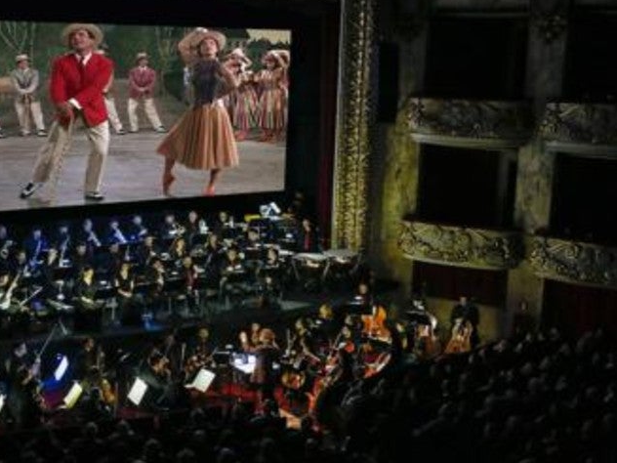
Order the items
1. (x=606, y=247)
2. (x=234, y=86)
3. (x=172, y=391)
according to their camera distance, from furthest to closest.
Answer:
(x=234, y=86) > (x=606, y=247) > (x=172, y=391)

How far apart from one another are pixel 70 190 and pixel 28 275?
170 inches

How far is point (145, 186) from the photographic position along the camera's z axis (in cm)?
2122

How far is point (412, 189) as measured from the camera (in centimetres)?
2122

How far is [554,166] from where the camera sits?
19.6m

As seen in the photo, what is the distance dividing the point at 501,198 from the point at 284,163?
5760 millimetres

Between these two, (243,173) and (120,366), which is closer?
(120,366)

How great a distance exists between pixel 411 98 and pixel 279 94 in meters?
3.86

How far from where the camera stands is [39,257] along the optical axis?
17.9 metres

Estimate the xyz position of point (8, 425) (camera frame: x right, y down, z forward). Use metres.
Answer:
(-4.93, 3.18, 13.92)

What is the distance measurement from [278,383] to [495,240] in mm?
6765

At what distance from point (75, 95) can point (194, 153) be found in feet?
11.3

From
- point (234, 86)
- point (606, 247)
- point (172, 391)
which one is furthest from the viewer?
point (234, 86)

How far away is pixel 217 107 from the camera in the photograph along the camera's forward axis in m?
21.7

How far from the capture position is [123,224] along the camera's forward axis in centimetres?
2093

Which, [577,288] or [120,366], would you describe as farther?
[577,288]

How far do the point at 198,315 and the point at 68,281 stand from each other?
8.94 ft

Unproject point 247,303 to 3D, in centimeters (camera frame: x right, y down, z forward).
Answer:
(-133, 155, 1861)

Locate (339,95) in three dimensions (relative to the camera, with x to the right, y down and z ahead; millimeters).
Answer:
(750, -3342, 21065)

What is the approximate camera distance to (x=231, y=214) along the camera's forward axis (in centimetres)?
2251

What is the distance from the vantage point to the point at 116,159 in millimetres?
20664

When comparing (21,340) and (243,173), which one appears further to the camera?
(243,173)

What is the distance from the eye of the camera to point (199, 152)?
21714 mm
